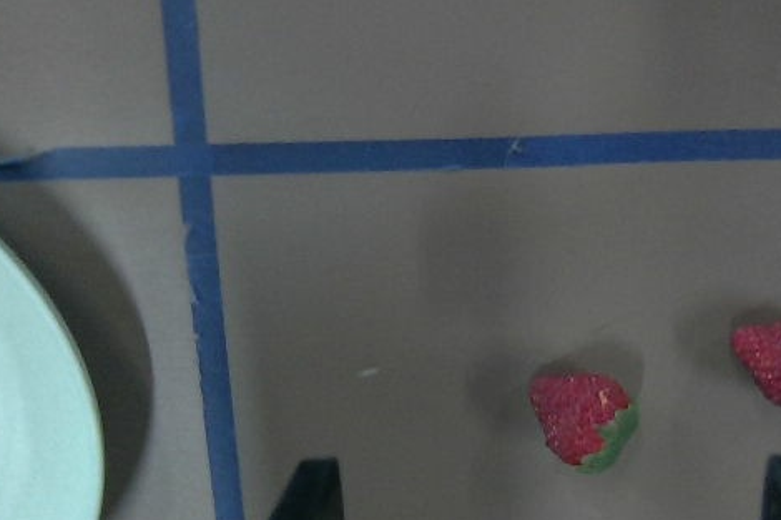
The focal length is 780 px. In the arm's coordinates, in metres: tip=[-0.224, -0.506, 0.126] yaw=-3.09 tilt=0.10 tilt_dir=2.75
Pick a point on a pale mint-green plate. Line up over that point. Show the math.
Pale mint-green plate: at (25, 432)
Spot straight below the gripper: (507, 338)
Gap right in the picture ≈ -0.154 m
Gap up in the picture ≈ -0.021 m
Picture right, in the arm's axes = (cos(yaw), sin(yaw)) = (cos(-3.09), sin(-3.09)) = (-0.999, -0.052)
Picture up, in the arm's axes = (-sin(yaw), cos(yaw)) = (0.052, -0.999)
Move = gap right * picture right + gap up * picture up = -0.154 * (-0.999, -0.052) + (-0.021) * (0.052, -0.999) = (0.153, 0.029) m
Target = tip + move = (-0.224, -0.506) + (0.153, 0.029) = (-0.071, -0.477) m
Length of the move = sqrt(0.153^2 + 0.029^2) = 0.156 m
Lined up before the move (within 0.02 m)? 0.156 >= 0.02, so no
